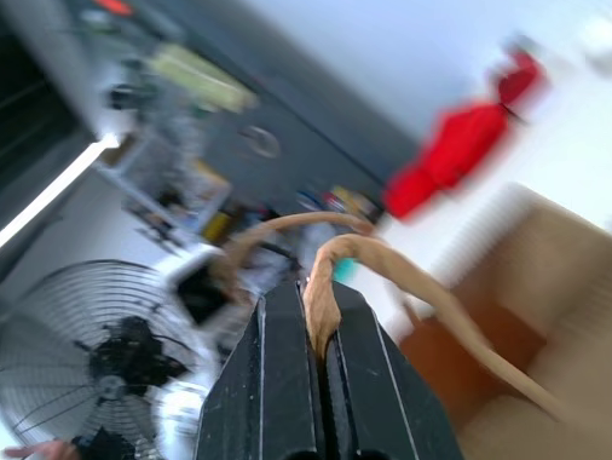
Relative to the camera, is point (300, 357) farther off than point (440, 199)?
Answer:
no
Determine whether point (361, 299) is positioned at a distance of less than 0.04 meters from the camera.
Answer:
no
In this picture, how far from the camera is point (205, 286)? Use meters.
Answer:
approx. 0.294 meters
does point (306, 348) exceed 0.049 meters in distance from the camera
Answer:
yes
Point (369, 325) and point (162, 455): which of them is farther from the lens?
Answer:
point (162, 455)
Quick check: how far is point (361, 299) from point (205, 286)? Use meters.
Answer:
approx. 0.226 meters
